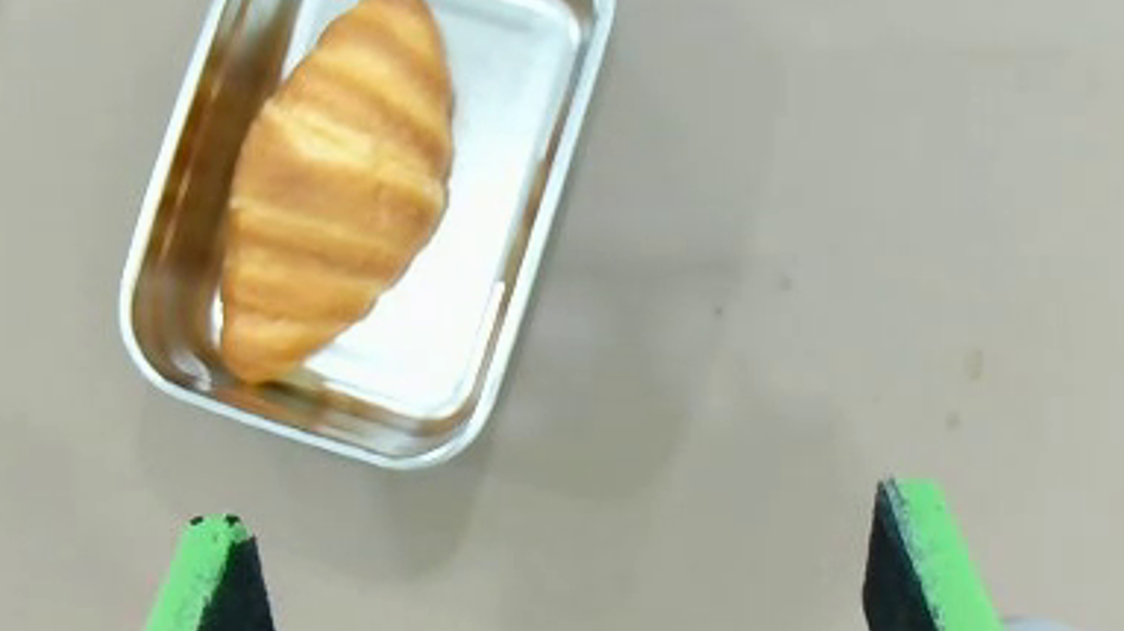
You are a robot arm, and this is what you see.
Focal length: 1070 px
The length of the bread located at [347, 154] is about 12.0 centimetres.
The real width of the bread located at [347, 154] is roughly 7.0 centimetres.
